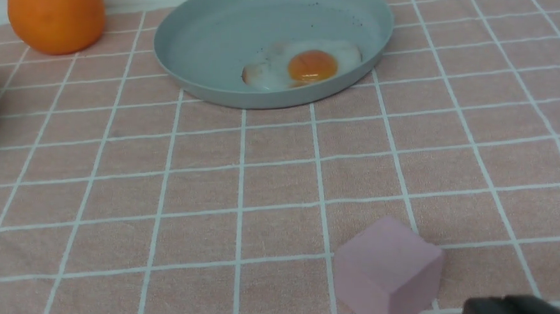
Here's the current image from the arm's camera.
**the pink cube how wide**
48 millimetres.

